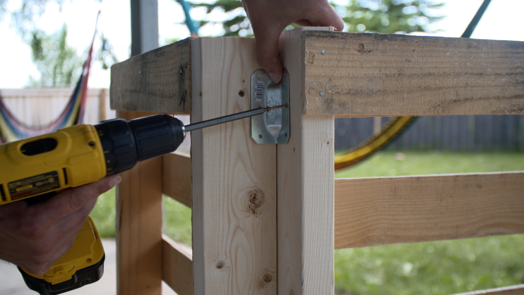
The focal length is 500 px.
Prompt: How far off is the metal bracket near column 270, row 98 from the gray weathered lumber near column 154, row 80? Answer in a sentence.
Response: Between the gray weathered lumber near column 154, row 80 and the metal bracket near column 270, row 98, the distance is 234 mm.

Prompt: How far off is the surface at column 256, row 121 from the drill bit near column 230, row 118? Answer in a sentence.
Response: Between the drill bit near column 230, row 118 and the surface at column 256, row 121, the distance is 43 mm.

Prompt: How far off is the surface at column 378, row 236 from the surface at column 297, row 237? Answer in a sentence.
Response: Between the surface at column 297, row 237 and the surface at column 378, row 236, the distance is 342 mm.

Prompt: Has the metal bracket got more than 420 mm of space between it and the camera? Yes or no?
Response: yes

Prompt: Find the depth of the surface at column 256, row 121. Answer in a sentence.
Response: In this image, the depth of the surface at column 256, row 121 is roughly 696 mm.

